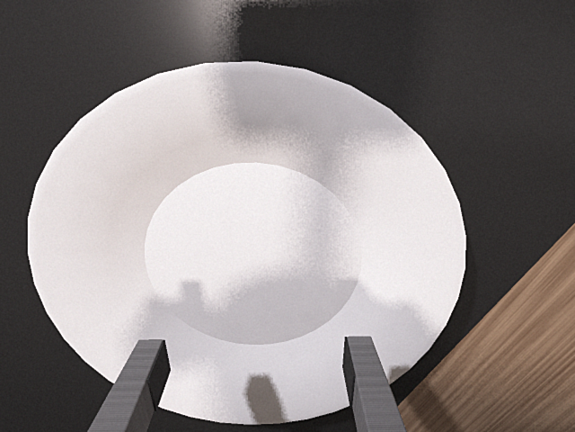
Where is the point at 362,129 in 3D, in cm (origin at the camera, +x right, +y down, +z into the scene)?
(2.5, -2.9, 12.0)

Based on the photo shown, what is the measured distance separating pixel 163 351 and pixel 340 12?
0.125 m

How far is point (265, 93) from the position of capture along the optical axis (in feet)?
0.373

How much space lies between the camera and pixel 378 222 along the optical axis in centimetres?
14.7

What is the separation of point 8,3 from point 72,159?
0.177ft

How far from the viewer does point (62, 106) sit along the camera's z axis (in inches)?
5.19

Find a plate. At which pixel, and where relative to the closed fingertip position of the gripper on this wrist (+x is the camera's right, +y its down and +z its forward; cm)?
(246,238), offset (-0.7, -3.7, 3.3)

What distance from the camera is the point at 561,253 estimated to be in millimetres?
166

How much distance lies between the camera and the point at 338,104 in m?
0.114

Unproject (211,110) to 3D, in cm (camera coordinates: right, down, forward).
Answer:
(-2.5, -3.5, 11.8)

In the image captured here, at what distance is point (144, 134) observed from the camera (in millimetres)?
122

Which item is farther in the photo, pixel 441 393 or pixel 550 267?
pixel 441 393

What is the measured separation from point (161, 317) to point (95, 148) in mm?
86

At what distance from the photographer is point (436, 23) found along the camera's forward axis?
122 millimetres

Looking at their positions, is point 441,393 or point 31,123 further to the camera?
point 441,393

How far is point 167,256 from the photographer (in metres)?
0.157

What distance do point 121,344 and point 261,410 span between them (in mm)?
76

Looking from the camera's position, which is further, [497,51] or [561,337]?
[561,337]
